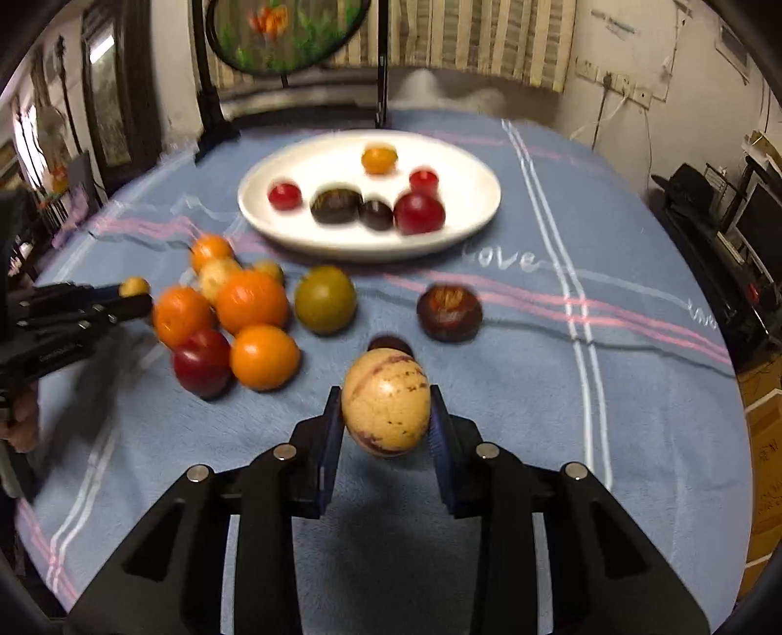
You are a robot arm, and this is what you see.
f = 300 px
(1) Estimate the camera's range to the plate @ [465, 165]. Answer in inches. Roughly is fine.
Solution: I'd say 12 inches.
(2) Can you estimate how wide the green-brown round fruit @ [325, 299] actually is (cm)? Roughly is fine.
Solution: I'd estimate 4 centimetres.
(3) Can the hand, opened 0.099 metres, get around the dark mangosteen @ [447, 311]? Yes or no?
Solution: Yes
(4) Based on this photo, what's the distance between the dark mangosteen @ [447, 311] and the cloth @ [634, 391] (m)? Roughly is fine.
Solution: My estimate is 0.14 metres.
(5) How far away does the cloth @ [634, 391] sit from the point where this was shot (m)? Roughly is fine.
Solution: Approximately 0.15 metres.
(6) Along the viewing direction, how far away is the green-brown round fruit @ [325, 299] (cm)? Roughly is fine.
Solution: Close to 17 centimetres.
